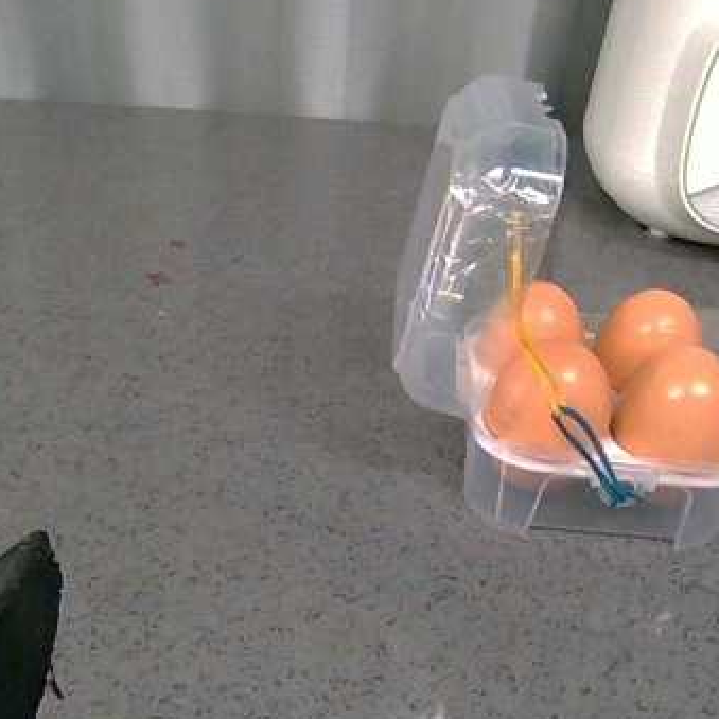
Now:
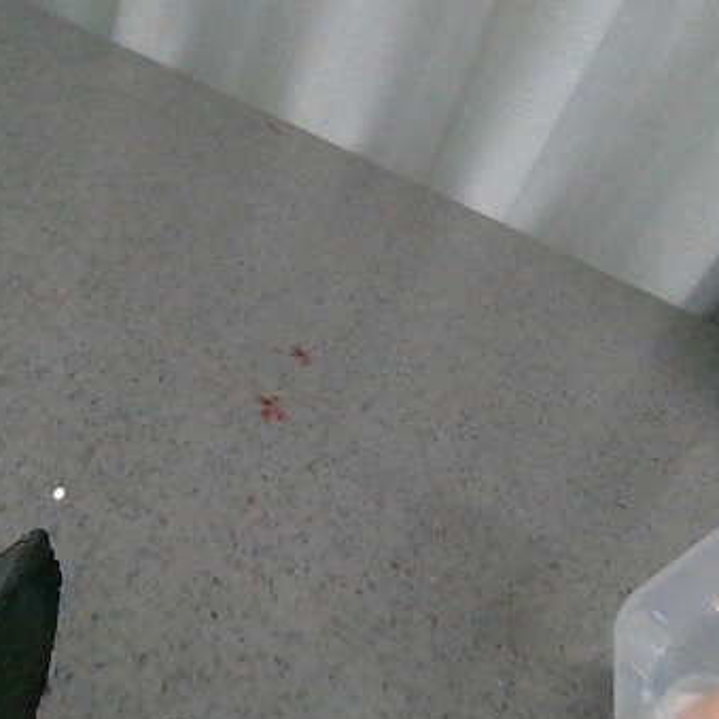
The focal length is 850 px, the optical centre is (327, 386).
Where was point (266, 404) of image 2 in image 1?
[154, 278]
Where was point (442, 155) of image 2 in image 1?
[274, 83]
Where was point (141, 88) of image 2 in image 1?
[11, 120]
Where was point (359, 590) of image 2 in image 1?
[245, 357]
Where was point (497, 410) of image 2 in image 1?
[350, 235]
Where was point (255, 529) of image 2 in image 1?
[158, 344]
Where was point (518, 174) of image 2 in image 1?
[341, 73]
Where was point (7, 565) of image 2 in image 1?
on the gripper
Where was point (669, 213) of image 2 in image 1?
[471, 55]
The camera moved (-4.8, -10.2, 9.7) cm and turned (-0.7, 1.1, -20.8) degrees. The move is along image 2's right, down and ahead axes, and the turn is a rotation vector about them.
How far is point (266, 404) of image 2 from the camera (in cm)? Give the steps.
In image 1: (154, 278)
Lens distortion: small
Without the rotation = (154, 278) rotated by (0.7, -1.1, 20.8) degrees = (189, 210)
Disparity in y = 210 - 404 = -194 px
Pixels from centre = 210 - 386 = -176 px
Depth = (focal length · move down - pixels from centre · move ahead) / disparity = (850 · (-10.2) - (-176) · 9.7) / (-194) = (-8670 - (-1707.2)) / (-194) = -6962.8 / (-194) = 35.9 cm
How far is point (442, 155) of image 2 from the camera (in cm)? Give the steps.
In image 1: (274, 83)
Lens distortion: small
Without the rotation = (274, 83) rotated by (0.7, -1.1, 20.8) degrees = (371, 69)
Disparity in y = 69 - 155 = -86 px
Pixels from centre = 69 - 386 = -317 px
Depth = (focal length · move down - pixels from centre · move ahead) / disparity = (850 · (-10.2) - (-317) · 9.7) / (-86) = (-8670 - (-3074.9)) / (-86) = -5595.1 / (-86) = 65.1 cm
